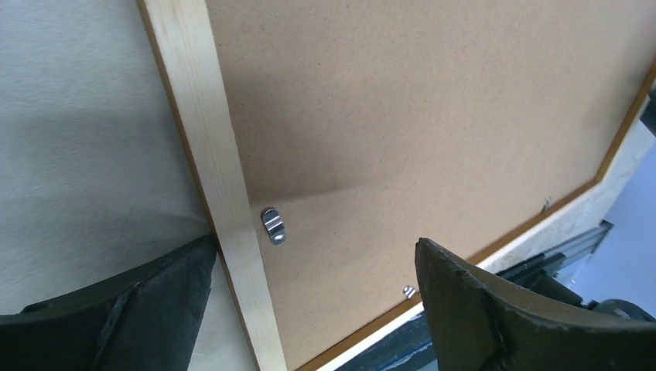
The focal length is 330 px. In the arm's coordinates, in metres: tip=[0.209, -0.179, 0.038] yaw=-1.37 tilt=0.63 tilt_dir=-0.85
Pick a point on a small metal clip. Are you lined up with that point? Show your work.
Small metal clip: pixel (271, 219)
Where the gripper would land, going straight down: (291, 217)
Error right in the image ≈ -0.011 m
Error up in the image ≈ 0.002 m
Image right, in the arm's axes = (cos(yaw), sin(yaw)) = (cos(-1.37), sin(-1.37)) = (0.199, -0.980)
Image up, in the arm's axes = (-sin(yaw), cos(yaw)) = (0.980, 0.199)
Move = error right × image right + error up × image up = -0.011 × (0.199, -0.980) + 0.002 × (0.980, 0.199) = (0.000, 0.011) m
Target = tip + move = (0.209, -0.179) + (0.000, 0.011) = (0.209, -0.168) m
Distance to move = √(0.000² + 0.011²) = 0.011 m
Lined up (within 0.02 m)? 0.011 < 0.02, so yes
